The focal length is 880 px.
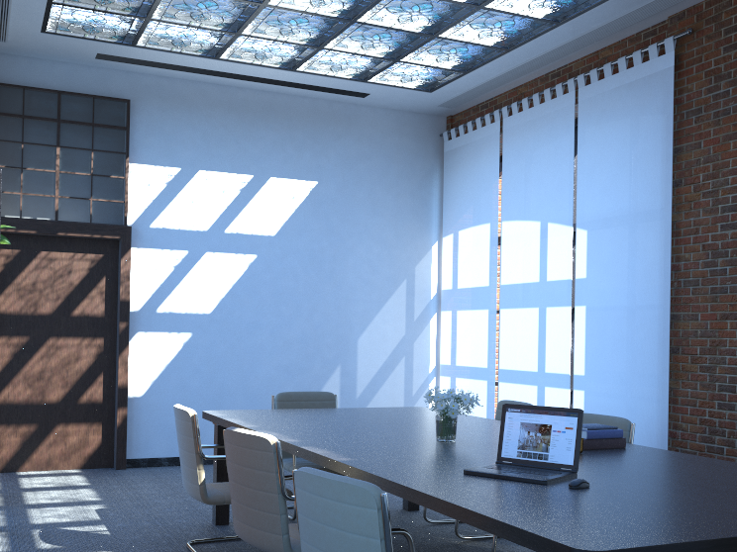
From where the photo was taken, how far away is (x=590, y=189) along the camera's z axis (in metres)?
7.80

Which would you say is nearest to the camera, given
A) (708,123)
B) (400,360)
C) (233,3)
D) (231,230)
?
(708,123)

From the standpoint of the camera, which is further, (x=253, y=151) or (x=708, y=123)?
(x=253, y=151)

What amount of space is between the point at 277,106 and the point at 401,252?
2.14 metres

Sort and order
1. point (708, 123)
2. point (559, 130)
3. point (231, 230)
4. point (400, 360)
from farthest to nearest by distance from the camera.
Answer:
point (400, 360)
point (231, 230)
point (559, 130)
point (708, 123)

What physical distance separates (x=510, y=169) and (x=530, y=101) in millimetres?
705

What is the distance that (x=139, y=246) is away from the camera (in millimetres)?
8990

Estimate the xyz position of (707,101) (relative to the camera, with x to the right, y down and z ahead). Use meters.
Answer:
(2.57, -1.32, 6.68)

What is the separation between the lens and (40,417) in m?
8.57

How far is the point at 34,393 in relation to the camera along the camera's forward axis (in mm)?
8562

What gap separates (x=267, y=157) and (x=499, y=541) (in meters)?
5.24

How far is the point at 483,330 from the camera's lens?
933 cm

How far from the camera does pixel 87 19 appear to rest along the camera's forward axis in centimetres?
763

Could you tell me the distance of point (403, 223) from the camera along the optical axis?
33.5 feet

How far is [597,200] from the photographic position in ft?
25.3

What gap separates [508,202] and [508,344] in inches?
57.5

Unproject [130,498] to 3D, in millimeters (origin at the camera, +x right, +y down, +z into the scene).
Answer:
(-1969, 1839, 7216)

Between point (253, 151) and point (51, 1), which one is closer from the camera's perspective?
point (51, 1)

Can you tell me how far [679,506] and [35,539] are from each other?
4374 millimetres

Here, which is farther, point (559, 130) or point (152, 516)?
point (559, 130)

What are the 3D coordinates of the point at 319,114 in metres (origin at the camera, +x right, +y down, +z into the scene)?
(-0.54, -1.79, 9.86)

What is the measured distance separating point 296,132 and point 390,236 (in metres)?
1.58

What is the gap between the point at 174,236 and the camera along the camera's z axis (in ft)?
30.0
